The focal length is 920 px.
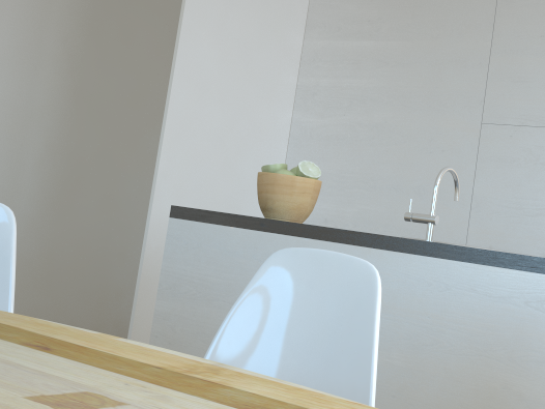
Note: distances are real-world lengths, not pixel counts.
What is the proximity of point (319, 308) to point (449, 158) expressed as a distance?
275cm

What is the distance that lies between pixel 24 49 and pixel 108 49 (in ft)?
2.06

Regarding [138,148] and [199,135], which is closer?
[199,135]

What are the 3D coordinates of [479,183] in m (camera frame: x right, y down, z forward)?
(0.97, -0.10, 4.27)

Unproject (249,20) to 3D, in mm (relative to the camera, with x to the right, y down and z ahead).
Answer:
(-117, -924, 4554)

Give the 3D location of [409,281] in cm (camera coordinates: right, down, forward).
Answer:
(36, 20, 244)

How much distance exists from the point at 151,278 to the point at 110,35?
6.68ft

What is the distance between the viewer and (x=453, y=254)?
7.78 ft

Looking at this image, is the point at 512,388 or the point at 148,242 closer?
the point at 512,388

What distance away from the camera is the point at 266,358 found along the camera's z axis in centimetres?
178

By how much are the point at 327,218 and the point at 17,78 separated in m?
1.91

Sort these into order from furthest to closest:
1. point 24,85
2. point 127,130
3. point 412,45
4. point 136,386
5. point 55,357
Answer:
1. point 127,130
2. point 24,85
3. point 412,45
4. point 55,357
5. point 136,386

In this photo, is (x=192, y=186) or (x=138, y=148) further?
(x=138, y=148)

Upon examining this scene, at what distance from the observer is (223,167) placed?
4.52 metres

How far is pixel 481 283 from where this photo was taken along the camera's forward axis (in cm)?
232

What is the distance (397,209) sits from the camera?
4.51 metres

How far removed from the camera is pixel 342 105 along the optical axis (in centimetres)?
476

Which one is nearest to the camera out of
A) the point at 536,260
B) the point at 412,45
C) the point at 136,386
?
the point at 136,386

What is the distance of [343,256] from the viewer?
1.76 meters

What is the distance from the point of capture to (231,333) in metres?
1.82

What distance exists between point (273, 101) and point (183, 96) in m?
0.69

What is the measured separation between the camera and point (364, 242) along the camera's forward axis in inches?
99.7

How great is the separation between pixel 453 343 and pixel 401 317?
16 cm
